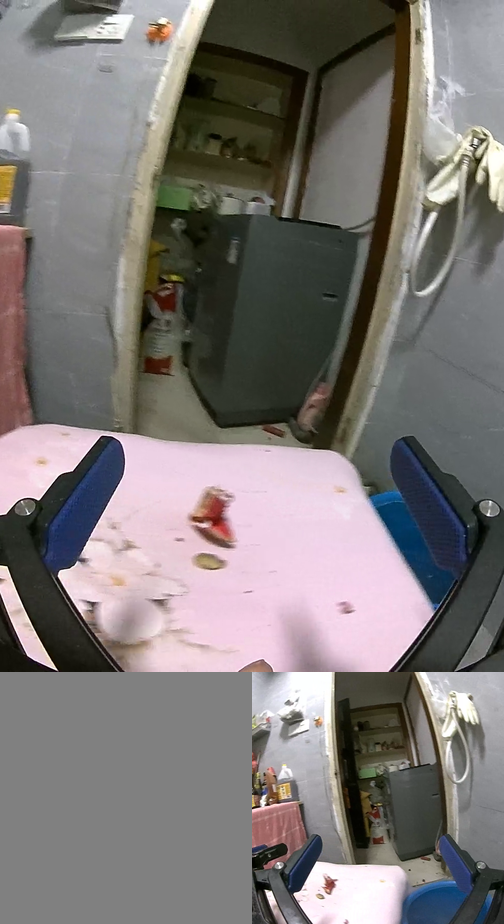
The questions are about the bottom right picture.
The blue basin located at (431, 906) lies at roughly 34 centimeters from the camera.
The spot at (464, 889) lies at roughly 6 centimeters from the camera.
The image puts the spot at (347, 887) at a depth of 30 centimeters.
